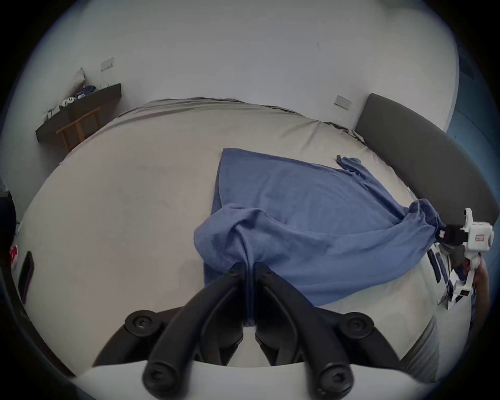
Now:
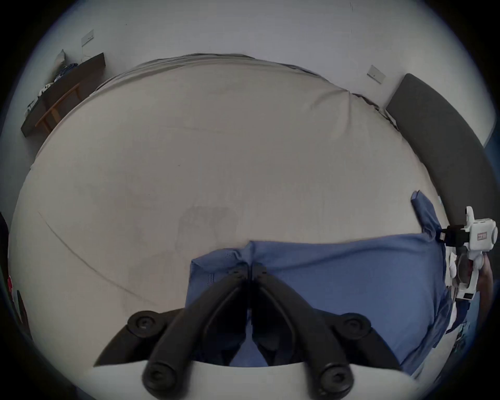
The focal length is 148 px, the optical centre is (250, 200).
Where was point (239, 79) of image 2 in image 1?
[236, 122]
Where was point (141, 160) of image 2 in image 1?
[193, 161]
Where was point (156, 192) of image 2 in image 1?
[206, 172]
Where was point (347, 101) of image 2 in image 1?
[314, 129]
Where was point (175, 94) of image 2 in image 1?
[199, 130]
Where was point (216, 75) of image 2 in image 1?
[220, 119]
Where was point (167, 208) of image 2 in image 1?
[213, 178]
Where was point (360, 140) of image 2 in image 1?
[316, 153]
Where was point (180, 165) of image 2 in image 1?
[216, 164]
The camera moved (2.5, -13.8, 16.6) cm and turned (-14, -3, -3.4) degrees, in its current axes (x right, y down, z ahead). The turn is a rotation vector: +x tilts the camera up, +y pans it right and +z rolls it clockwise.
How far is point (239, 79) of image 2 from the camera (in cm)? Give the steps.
Match in image 1: (236, 122)
Lens distortion: too large to triangulate
Estimated depth ≈ 34.2 cm
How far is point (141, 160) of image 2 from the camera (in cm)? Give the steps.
Match in image 1: (193, 161)
Lens distortion: too large to triangulate
Estimated depth ≈ 15.7 cm
